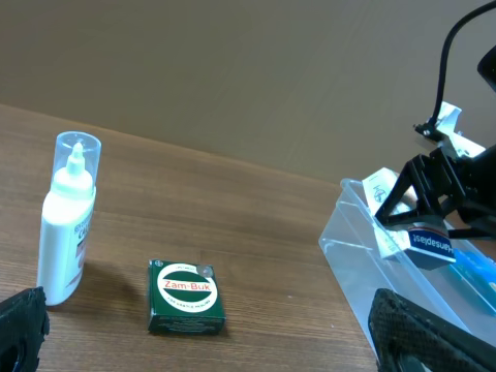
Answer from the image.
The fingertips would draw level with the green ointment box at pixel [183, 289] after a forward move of 15.4 cm.
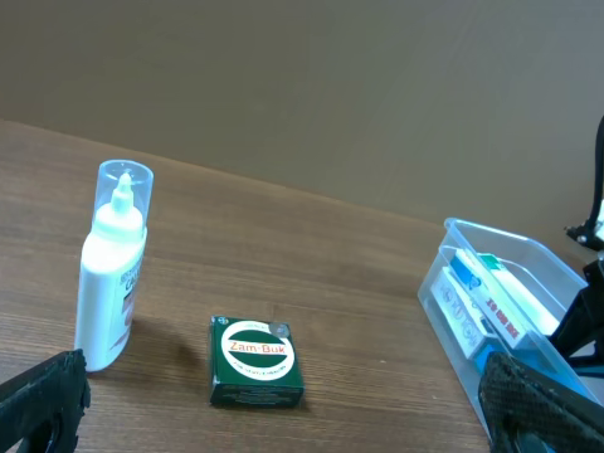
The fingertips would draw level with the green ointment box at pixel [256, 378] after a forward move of 13.5 cm.
